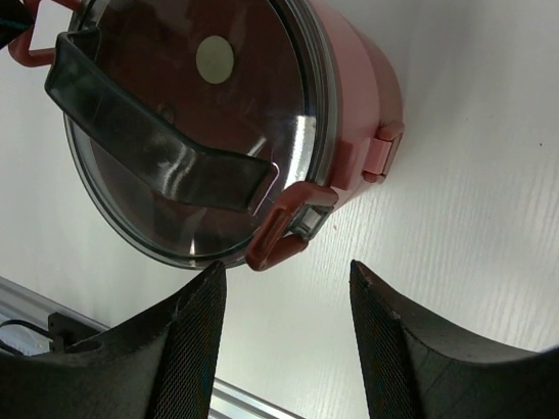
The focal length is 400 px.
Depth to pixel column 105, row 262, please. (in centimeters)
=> Around 49.2 cm.
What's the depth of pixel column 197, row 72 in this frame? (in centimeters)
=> I'd estimate 18.7 cm.
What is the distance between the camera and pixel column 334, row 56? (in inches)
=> It's roughly 6.3 in from the lens.
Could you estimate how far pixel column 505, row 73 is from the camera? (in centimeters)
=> Close to 26.5 cm.
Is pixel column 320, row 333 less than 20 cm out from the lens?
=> Nope.
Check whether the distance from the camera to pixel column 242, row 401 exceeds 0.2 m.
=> Yep.
